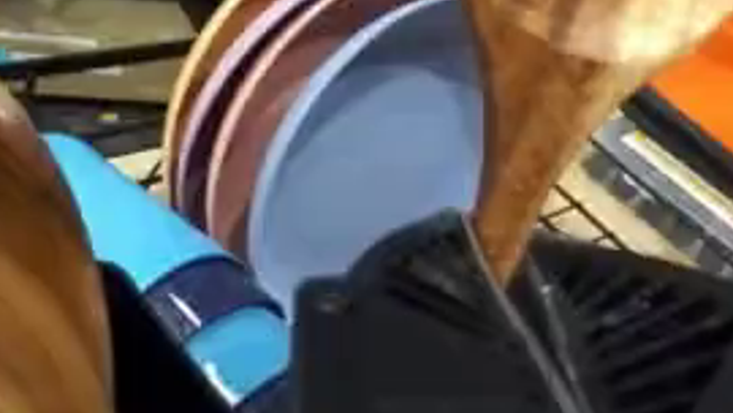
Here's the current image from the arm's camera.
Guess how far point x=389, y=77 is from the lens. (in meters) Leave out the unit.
0.429
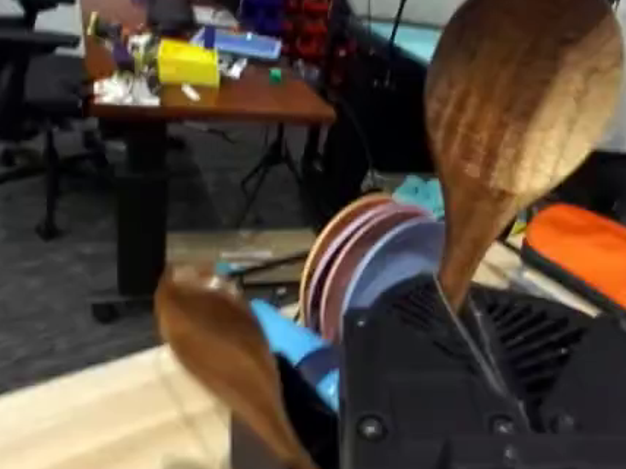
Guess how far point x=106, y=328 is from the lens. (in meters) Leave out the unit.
1.787
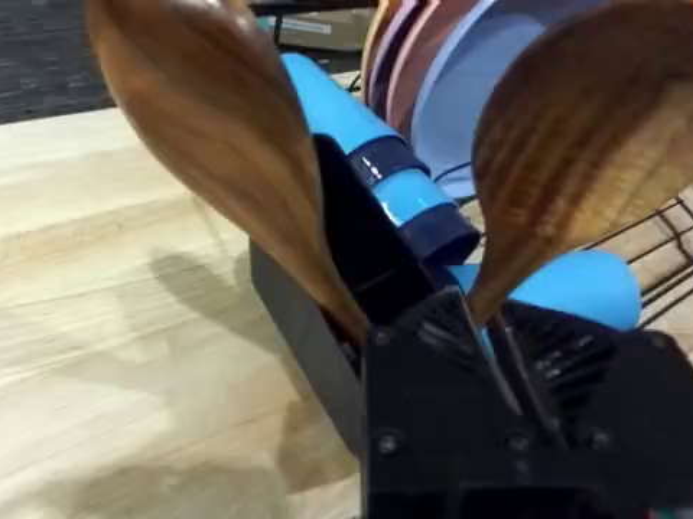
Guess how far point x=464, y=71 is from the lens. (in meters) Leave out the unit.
0.348
